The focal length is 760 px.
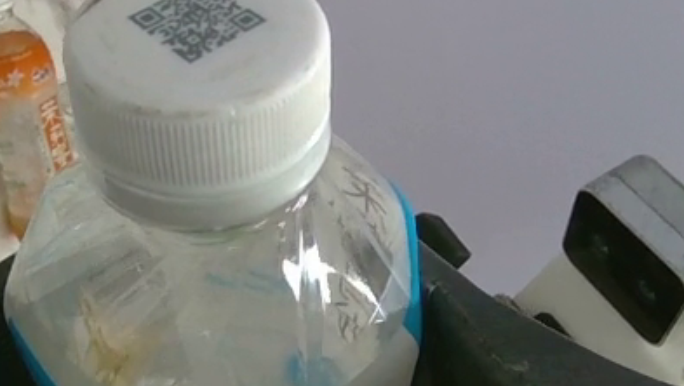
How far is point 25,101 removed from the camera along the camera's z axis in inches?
20.85

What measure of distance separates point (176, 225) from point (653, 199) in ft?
0.566

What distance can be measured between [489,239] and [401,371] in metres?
0.745

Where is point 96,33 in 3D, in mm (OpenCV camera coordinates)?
(-29, -19, 85)

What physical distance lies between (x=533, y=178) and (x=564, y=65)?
121 mm

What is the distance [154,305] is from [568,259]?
196mm

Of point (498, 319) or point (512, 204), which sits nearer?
point (498, 319)

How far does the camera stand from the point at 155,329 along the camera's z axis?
0.094 m

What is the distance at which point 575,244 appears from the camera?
252mm

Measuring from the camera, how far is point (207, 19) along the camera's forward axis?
0.287 ft

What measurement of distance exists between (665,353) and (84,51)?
209mm

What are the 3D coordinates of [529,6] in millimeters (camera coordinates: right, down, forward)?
(193, -195, 798)

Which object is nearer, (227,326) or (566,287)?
(227,326)

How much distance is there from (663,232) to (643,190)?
0.047 feet

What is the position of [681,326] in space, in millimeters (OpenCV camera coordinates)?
(96, 38, 230)

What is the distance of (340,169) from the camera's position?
0.107 m

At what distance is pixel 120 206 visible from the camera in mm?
92

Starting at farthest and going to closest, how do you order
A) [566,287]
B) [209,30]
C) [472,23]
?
[472,23], [566,287], [209,30]

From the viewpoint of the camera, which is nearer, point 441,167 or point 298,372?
point 298,372

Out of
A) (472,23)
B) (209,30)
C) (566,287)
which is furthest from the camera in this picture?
(472,23)

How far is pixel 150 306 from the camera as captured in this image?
94 millimetres

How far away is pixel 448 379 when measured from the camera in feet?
0.306

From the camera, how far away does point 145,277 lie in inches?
3.72
